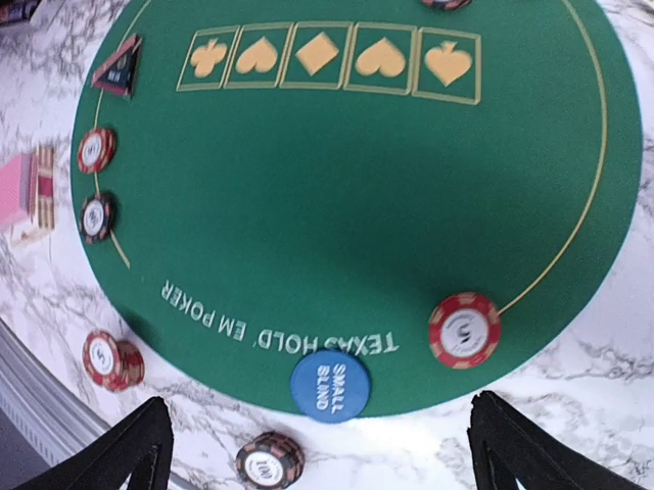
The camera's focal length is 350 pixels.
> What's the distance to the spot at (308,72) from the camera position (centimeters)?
22.3 cm
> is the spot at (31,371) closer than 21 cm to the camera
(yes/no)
no
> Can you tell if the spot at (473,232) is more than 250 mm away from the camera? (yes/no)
no
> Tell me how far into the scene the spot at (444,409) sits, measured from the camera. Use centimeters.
19.0 cm
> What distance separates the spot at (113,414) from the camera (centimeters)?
24.5 cm
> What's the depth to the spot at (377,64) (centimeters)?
21.2 cm
